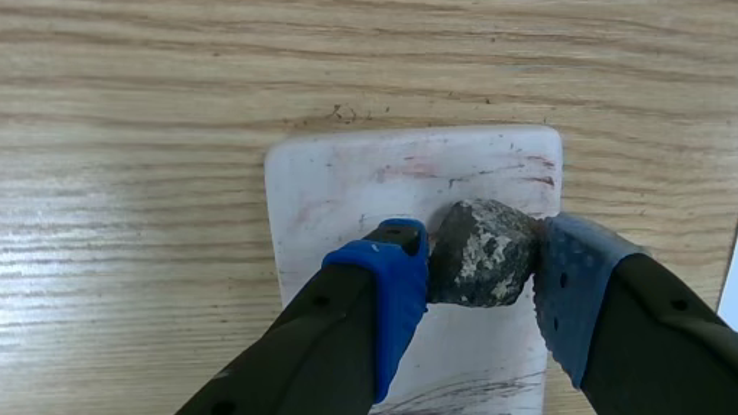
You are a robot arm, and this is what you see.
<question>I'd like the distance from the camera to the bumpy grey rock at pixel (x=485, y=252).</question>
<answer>around 12.4 cm</answer>
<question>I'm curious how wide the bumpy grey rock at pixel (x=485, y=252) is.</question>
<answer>around 2.3 cm</answer>
